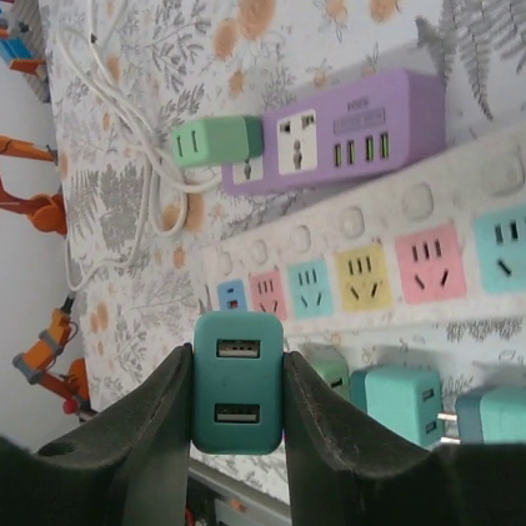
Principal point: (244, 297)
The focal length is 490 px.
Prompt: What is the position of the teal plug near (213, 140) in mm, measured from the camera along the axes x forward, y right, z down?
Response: (294, -19, -94)

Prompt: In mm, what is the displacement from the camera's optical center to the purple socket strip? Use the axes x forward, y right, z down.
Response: (246, 68, -87)

